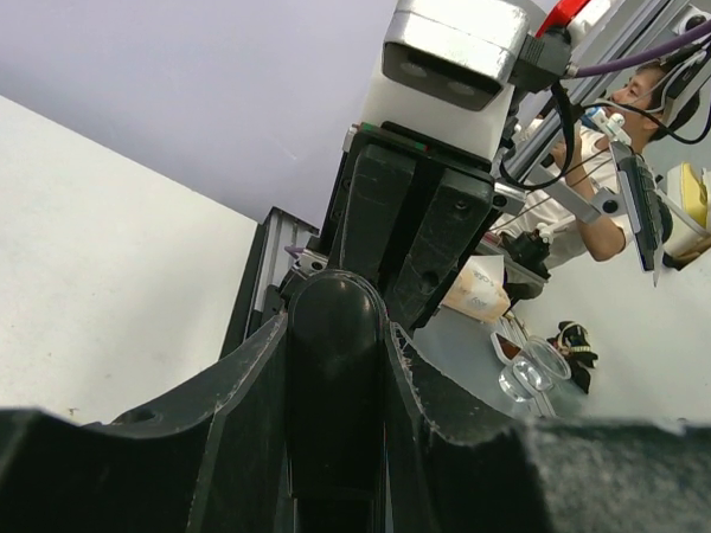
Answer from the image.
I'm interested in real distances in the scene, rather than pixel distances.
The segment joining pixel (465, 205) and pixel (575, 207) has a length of 70.8 centimetres.
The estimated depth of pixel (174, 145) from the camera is 73.0 centimetres.
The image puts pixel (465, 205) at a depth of 18.1 centimetres.
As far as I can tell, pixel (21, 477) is 3.1 centimetres from the camera.
